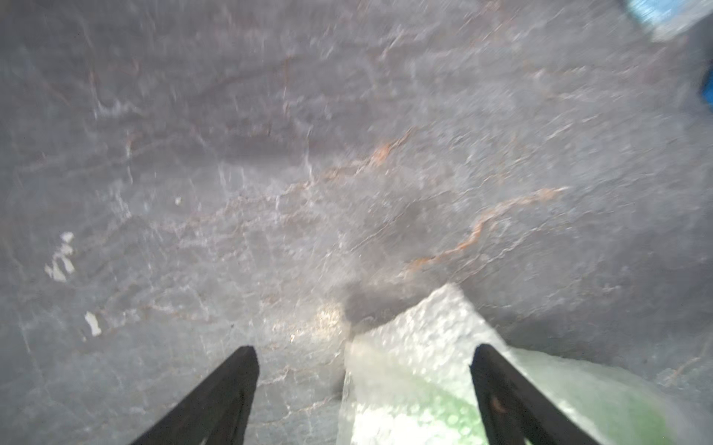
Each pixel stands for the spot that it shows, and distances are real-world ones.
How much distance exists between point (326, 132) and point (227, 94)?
8.0 cm

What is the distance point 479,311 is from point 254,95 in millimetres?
272

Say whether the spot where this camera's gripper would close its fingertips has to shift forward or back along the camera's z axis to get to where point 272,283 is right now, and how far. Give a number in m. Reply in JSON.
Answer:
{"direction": "forward", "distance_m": 0.122}

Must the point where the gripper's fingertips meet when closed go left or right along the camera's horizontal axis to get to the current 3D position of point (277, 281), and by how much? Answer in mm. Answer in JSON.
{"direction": "left", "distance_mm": 71}

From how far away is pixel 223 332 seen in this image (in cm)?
21.8

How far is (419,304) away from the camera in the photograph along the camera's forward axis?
0.777ft

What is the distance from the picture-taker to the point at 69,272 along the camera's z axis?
0.197m

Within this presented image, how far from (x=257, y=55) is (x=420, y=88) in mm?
133

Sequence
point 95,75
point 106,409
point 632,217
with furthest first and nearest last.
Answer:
point 632,217, point 106,409, point 95,75

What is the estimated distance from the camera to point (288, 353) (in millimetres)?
228

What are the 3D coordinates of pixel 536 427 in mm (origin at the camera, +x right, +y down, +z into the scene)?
(44, 49, 62)

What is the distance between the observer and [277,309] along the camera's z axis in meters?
0.221

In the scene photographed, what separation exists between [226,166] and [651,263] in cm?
42.9

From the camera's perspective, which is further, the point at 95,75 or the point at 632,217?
the point at 632,217

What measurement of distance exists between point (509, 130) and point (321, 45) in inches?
6.97

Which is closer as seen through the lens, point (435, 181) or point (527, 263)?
point (435, 181)

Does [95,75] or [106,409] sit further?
[106,409]

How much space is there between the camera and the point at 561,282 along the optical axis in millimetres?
253

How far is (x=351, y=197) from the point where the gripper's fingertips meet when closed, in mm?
140

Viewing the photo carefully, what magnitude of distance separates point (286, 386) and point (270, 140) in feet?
0.680

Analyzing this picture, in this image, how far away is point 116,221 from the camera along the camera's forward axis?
19.7 cm

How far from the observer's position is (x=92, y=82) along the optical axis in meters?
0.183

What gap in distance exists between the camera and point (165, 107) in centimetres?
19.1

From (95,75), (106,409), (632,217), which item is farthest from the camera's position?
(632,217)

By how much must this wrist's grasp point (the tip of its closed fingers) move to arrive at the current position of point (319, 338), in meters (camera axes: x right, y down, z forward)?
(-0.036, 0.052, 0.134)

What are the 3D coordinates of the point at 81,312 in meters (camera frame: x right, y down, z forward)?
(-0.225, 0.070, 0.202)

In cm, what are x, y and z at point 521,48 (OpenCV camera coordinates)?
(14.2, -14.0, 21.8)
